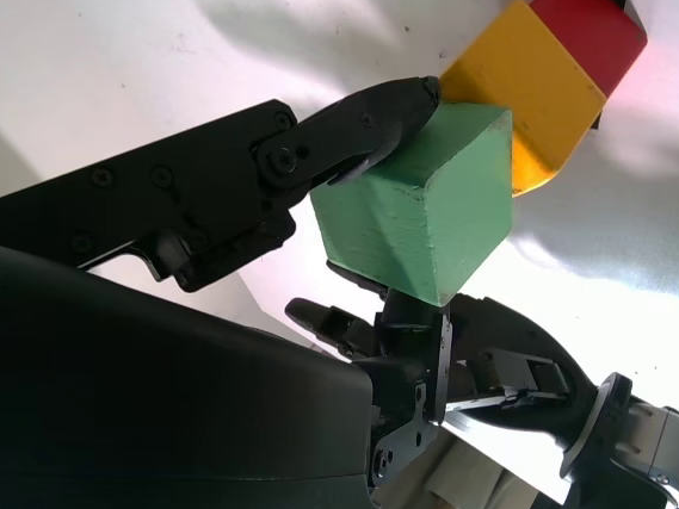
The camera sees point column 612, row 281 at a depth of 306 millimetres.
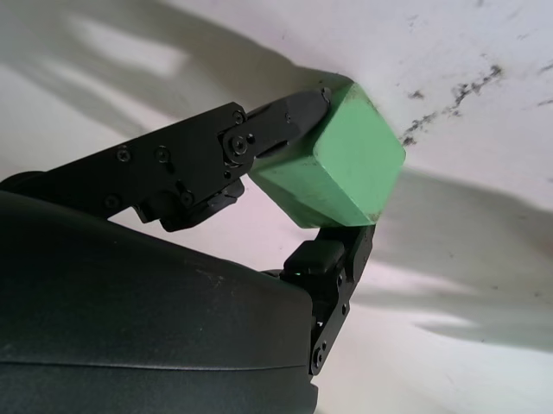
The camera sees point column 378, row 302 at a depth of 378 millimetres.
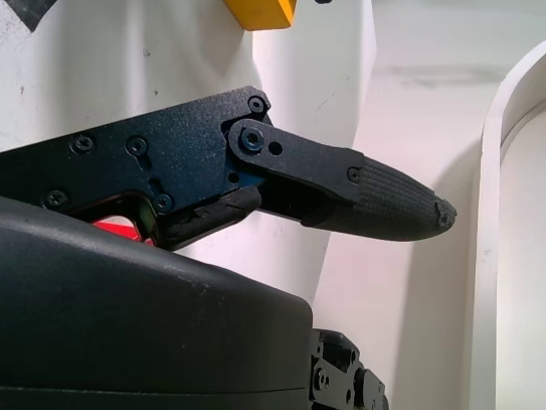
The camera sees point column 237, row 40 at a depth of 359 millimetres.
